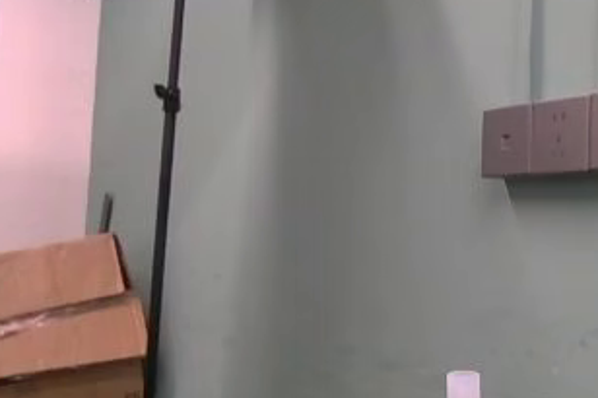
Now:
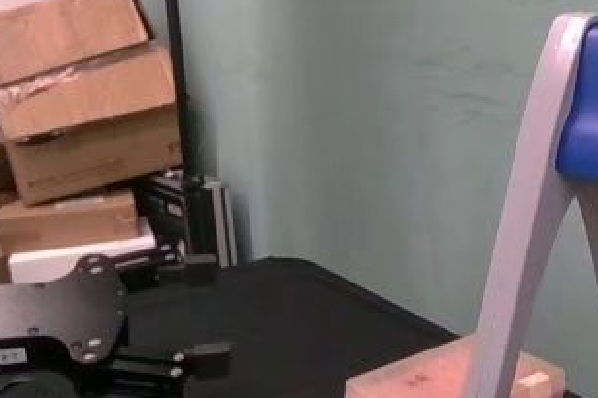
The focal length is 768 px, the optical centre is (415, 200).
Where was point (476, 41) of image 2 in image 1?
[434, 356]
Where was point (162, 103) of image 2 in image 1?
[128, 356]
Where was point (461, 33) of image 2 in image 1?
[420, 347]
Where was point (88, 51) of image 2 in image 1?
[64, 299]
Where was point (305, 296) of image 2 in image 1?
out of view
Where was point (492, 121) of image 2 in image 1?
out of view
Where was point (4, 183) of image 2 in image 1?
out of view
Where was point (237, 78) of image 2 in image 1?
[205, 340]
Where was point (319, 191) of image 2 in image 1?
out of view
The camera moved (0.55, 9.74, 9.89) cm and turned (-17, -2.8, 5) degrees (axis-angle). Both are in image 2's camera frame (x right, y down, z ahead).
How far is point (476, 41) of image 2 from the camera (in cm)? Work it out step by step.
Match in image 1: (434, 356)
Lens distortion: small
With the camera's turn undone = (434, 356) rotated by (17, 2.8, -5) degrees = (475, 122)
Disparity in y = 122 - 41 = 81 px
Pixels from centre = 122 - 200 = -78 px
Depth = (focal length * move down - pixels from centre * move ahead) / disparity = (768 * 9.74 - (-78) * 9.89) / 81 = (7480.32 - (-771.42)) / 81 = 8251.74 / 81 = 101.9 cm
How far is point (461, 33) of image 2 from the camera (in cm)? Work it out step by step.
Match in image 1: (420, 347)
Lens distortion: small
With the camera's turn undone = (420, 347) rotated by (17, 2.8, -5) degrees = (460, 115)
Disparity in y = 115 - 33 = 82 px
Pixels from centre = 115 - 200 = -85 px
Depth = (focal length * move down - pixels from centre * move ahead) / disparity = (768 * 9.74 - (-85) * 9.89) / 82 = (7480.32 - (-840.65)) / 82 = 8320.97 / 82 = 101.5 cm
